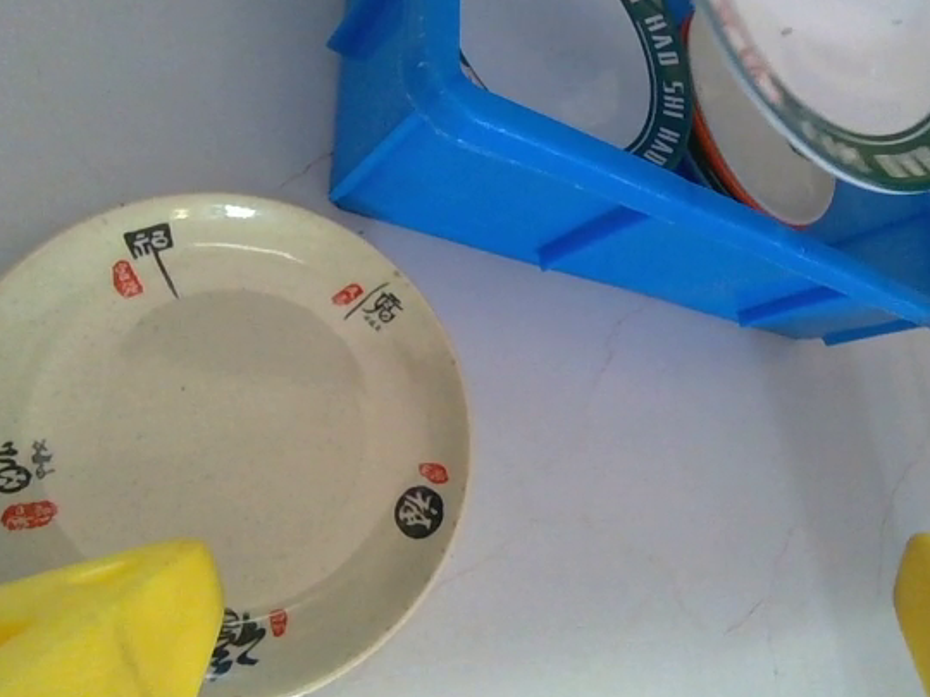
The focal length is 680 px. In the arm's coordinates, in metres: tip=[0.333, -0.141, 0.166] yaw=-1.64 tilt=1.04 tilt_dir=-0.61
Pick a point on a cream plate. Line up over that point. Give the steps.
Cream plate: at (217, 441)
Spot straight below the gripper: (225, 585)
Gap right in the picture ~ -0.010 m
Gap up in the picture ~ 0.040 m
Picture right, in the arm's axes = (cos(yaw), sin(yaw)) = (cos(-1.64), sin(-1.64)) = (-0.069, -0.998)
Picture up, in the arm's axes = (-sin(yaw), cos(yaw)) = (0.998, -0.069)
Move = gap right * picture right + gap up * picture up = -0.010 * (-0.069, -0.998) + 0.040 * (0.998, -0.069) = (0.041, 0.007) m
Target = tip + move = (0.333, -0.141) + (0.041, 0.007) = (0.374, -0.134) m
Distance to move = sqrt(0.041**2 + 0.007**2) = 0.042 m
Lined up to begin with (within 0.02 m)? 0.042 >= 0.02, so no
